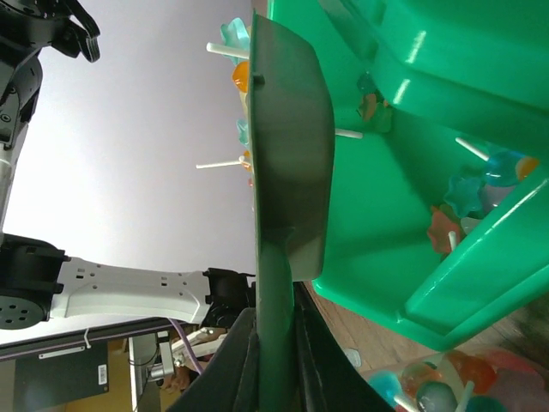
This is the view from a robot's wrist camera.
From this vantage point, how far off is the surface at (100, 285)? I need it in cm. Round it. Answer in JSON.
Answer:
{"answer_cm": 42}
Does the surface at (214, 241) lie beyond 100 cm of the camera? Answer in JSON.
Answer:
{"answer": false}
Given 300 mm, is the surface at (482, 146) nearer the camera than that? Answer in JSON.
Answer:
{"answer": true}
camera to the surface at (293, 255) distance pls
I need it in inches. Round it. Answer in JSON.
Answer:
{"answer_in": 4}
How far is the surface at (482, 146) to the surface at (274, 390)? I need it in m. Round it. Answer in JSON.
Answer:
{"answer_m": 0.14}
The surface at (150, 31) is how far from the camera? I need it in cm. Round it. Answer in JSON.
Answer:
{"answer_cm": 63}
